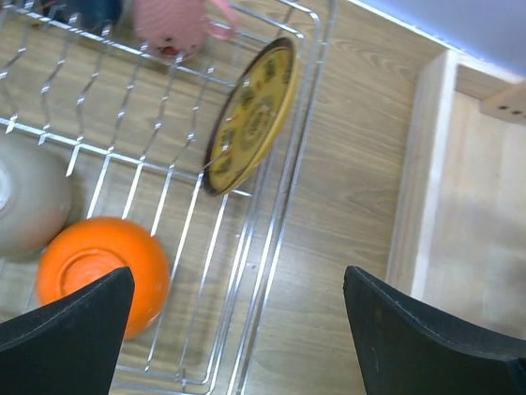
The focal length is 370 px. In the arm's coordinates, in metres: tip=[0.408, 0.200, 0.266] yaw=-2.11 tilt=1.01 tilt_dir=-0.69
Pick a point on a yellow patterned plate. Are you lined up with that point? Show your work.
Yellow patterned plate: at (250, 121)
Going straight down, the gripper lands at: (194, 275)
Offset right in the image ≈ 0.041 m
Offset up in the image ≈ 0.130 m
Image right, in the arm's axes = (cos(yaw), sin(yaw)) = (cos(-2.11), sin(-2.11)) = (-0.513, -0.858)
Image up, in the arm's axes = (-sin(yaw), cos(yaw)) = (0.858, -0.513)
Move = offset right · image right + offset up · image up = 0.041 · (-0.513, -0.858) + 0.130 · (0.858, -0.513) = (0.091, -0.102) m
Goal = tip + move = (0.408, 0.200) + (0.091, -0.102) = (0.499, 0.098) m
Distance to move = √(0.091² + (-0.102)²) = 0.137 m
Lined up (within 0.02 m)? 0.137 ≥ 0.02, so no
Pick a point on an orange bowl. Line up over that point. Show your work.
Orange bowl: at (96, 246)
Going straight down, the gripper lands at: (194, 275)
Offset right in the image ≈ -0.085 m
Offset up in the image ≈ 0.025 m
Image right, in the arm's axes = (cos(yaw), sin(yaw)) = (cos(-2.11), sin(-2.11)) = (-0.513, -0.858)
Image up, in the arm's axes = (-sin(yaw), cos(yaw)) = (0.858, -0.513)
Move = offset right · image right + offset up · image up = -0.085 · (-0.513, -0.858) + 0.025 · (0.858, -0.513) = (0.065, 0.060) m
Goal = tip + move = (0.408, 0.200) + (0.065, 0.060) = (0.473, 0.260) m
Distance to move = √(0.065² + 0.060²) = 0.088 m
Lined up before the move (within 0.02 m)? 0.088 ≥ 0.02, so no
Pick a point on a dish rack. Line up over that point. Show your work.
Dish rack: at (127, 117)
Going straight down, the gripper lands at: (194, 275)
Offset right in the image ≈ -0.071 m
Offset up in the image ≈ 0.166 m
Image right, in the arm's axes = (cos(yaw), sin(yaw)) = (cos(-2.11), sin(-2.11)) = (-0.513, -0.858)
Image up, in the arm's axes = (-sin(yaw), cos(yaw)) = (0.858, -0.513)
Move = offset right · image right + offset up · image up = -0.071 · (-0.513, -0.858) + 0.166 · (0.858, -0.513) = (0.179, -0.024) m
Goal = tip + move = (0.408, 0.200) + (0.179, -0.024) = (0.587, 0.176) m
Distance to move = √(0.179² + (-0.024)²) = 0.181 m
Lined up before the move (within 0.02 m)? 0.181 ≥ 0.02, so no
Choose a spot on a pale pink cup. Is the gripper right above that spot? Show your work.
Pale pink cup: at (175, 27)
Going straight down, the gripper lands at: (194, 275)
Offset right in the image ≈ -0.024 m
Offset up in the image ≈ 0.220 m
Image right, in the arm's axes = (cos(yaw), sin(yaw)) = (cos(-2.11), sin(-2.11)) = (-0.513, -0.858)
Image up, in the arm's axes = (-sin(yaw), cos(yaw)) = (0.858, -0.513)
Move = offset right · image right + offset up · image up = -0.024 · (-0.513, -0.858) + 0.220 · (0.858, -0.513) = (0.201, -0.092) m
Goal = tip + move = (0.408, 0.200) + (0.201, -0.092) = (0.609, 0.108) m
Distance to move = √(0.201² + (-0.092)²) = 0.221 m
Lined up (within 0.02 m)? 0.221 ≥ 0.02, so no
